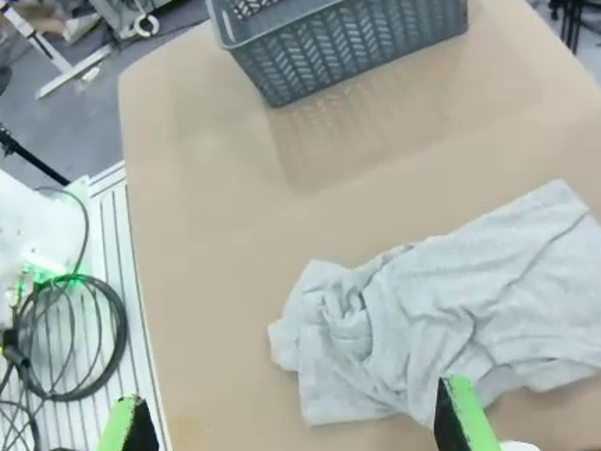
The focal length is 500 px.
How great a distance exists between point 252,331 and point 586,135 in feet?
1.375

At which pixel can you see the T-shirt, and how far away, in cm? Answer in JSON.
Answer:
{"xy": [463, 316], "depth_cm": 42.4}

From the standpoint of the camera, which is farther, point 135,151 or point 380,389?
point 135,151

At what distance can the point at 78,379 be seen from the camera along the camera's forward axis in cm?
74.1

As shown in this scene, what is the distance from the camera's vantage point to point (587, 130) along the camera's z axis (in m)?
0.485

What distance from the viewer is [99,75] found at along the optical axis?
7.501 feet

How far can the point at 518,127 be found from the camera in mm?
516

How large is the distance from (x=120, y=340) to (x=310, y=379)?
40.6cm

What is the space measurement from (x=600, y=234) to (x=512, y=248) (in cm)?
8.8

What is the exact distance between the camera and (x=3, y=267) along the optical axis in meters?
0.800

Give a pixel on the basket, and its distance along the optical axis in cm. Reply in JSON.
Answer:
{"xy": [338, 7], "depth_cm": 51.2}

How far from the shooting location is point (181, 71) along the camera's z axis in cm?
74.1

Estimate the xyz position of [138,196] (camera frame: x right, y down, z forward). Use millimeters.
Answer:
(-218, -41, 660)

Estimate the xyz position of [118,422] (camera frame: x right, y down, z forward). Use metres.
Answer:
(-0.047, 0.049, 0.117)

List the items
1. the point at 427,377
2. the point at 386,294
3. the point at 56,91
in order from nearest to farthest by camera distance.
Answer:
1. the point at 427,377
2. the point at 386,294
3. the point at 56,91

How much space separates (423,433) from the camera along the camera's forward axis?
1.382 ft

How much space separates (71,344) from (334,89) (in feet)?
1.907

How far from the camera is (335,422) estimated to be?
0.451m
